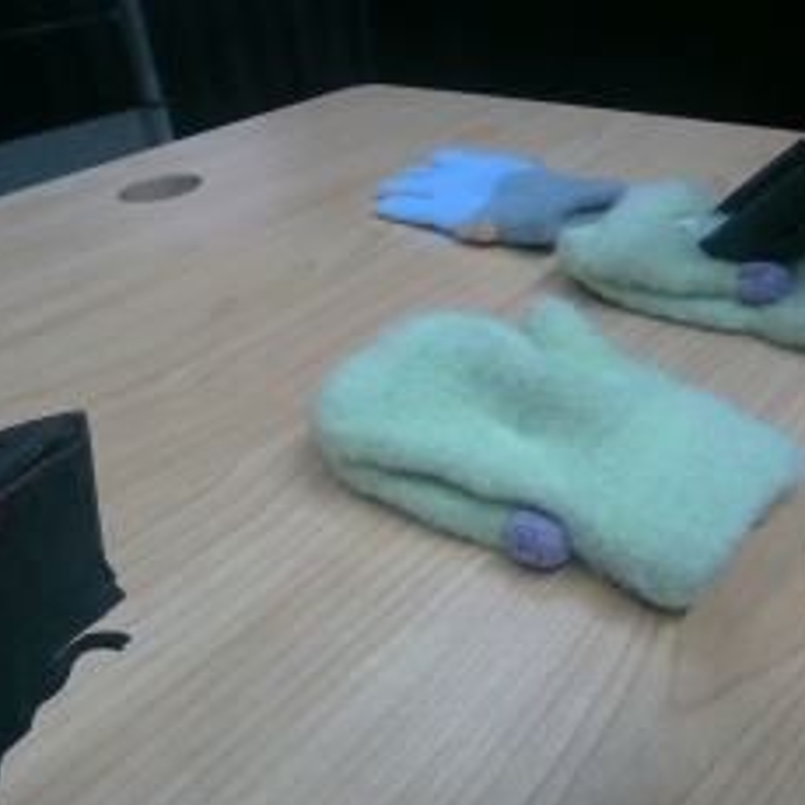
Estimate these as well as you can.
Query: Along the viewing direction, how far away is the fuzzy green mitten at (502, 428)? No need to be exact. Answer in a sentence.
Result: That's 8 inches.
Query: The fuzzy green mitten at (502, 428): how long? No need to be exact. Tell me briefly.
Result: Estimated 4 inches.
